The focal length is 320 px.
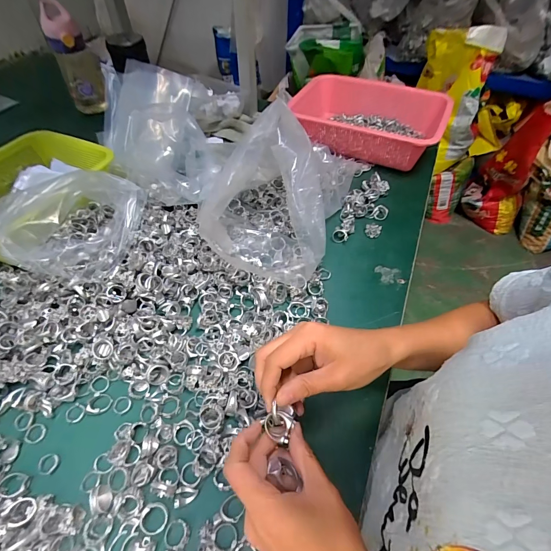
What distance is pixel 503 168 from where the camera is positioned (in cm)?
140.2

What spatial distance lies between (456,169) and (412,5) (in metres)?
0.787

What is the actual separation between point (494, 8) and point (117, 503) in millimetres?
1959

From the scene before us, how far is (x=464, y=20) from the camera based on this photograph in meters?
1.416

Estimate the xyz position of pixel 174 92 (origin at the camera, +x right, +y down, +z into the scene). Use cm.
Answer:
(-17.5, -31.8, 57.8)

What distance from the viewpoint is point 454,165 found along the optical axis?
155.5cm

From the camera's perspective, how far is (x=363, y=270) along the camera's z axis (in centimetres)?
49.4

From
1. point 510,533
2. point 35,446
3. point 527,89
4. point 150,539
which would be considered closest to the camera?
point 510,533

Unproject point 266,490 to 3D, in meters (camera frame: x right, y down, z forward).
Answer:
(-0.006, 0.139, 0.204)

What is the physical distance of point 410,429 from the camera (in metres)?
0.247

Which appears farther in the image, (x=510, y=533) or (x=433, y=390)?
(x=433, y=390)

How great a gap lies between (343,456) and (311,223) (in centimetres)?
28.5

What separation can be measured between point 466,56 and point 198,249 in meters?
1.498

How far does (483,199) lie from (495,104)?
42.8 centimetres

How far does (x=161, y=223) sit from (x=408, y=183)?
1.532 feet

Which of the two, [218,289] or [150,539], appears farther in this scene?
[218,289]

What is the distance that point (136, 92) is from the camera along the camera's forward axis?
0.569 m

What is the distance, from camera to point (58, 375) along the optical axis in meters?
0.381

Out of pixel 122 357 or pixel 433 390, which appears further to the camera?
pixel 122 357

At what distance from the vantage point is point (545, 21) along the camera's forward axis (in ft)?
4.366

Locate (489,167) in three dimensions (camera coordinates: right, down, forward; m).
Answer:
(0.964, -0.482, 1.466)

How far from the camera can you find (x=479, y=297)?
4.600 ft

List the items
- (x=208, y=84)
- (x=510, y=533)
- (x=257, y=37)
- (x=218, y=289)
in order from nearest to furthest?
(x=510, y=533)
(x=218, y=289)
(x=257, y=37)
(x=208, y=84)
